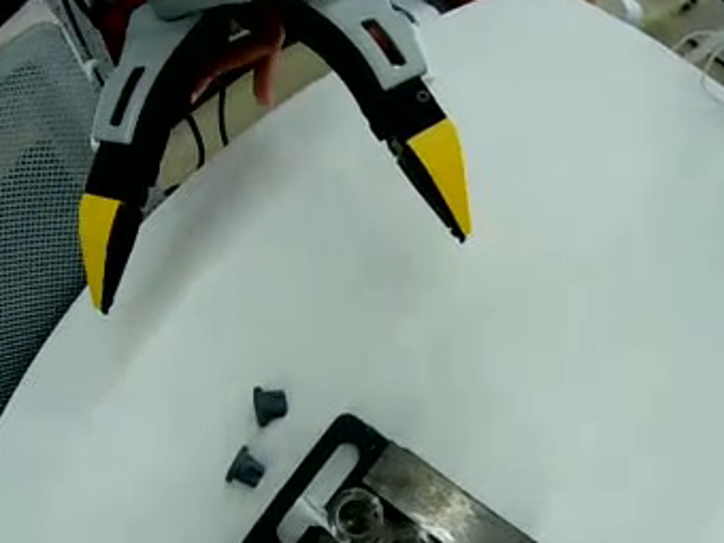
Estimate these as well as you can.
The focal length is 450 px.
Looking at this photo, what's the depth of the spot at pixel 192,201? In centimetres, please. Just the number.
27.3
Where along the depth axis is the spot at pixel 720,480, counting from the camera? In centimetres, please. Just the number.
17.0
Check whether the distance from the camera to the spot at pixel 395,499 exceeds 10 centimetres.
Yes.
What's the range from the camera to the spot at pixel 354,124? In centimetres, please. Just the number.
29.8
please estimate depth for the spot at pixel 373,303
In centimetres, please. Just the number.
23.1
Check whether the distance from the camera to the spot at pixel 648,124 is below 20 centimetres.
No.
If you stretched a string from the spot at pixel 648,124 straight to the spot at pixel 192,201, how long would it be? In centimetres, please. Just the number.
34.4
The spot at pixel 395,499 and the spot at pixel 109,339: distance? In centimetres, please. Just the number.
18.6
